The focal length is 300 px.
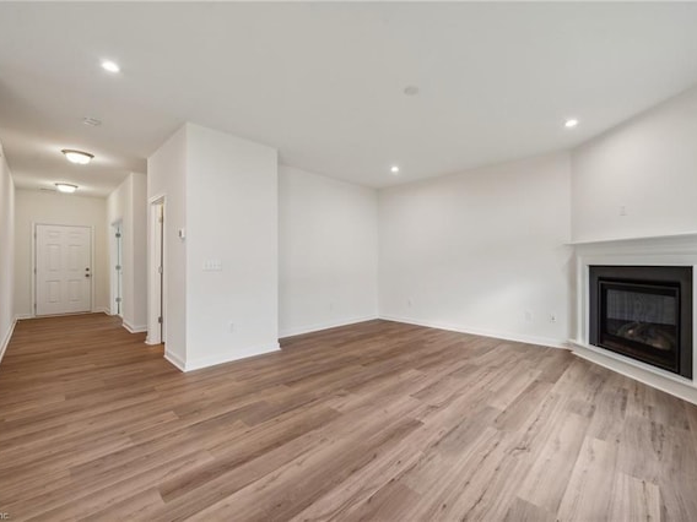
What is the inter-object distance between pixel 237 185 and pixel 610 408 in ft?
14.2

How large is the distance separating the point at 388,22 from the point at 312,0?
487 mm

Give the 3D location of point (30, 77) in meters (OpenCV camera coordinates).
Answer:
(-2.58, -1.49, 2.54)

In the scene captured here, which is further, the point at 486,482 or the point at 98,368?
the point at 98,368

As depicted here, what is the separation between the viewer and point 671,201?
2.71 meters

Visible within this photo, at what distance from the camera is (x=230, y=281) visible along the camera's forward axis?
367 centimetres

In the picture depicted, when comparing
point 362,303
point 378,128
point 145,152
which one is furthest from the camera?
point 362,303

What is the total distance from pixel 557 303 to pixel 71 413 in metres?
5.33

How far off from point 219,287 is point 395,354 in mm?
2321

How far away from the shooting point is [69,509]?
1.50 metres

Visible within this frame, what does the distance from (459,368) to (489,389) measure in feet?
1.83

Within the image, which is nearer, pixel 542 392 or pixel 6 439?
pixel 6 439

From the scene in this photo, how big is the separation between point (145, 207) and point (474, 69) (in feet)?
18.3

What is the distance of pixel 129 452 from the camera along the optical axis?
6.39 ft

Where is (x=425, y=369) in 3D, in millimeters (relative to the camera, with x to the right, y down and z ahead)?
(861, 1209, 3297)

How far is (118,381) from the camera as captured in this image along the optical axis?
3.10 metres

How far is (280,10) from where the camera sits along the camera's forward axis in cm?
182

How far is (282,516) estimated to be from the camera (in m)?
1.42

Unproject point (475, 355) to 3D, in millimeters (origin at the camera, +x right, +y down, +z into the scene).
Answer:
(1612, 1203, 3719)

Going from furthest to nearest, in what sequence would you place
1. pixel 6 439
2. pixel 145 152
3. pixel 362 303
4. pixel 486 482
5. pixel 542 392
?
pixel 362 303
pixel 145 152
pixel 542 392
pixel 6 439
pixel 486 482

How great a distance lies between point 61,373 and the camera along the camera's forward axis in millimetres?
3359

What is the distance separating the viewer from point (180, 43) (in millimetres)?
2107

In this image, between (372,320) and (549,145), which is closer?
(549,145)
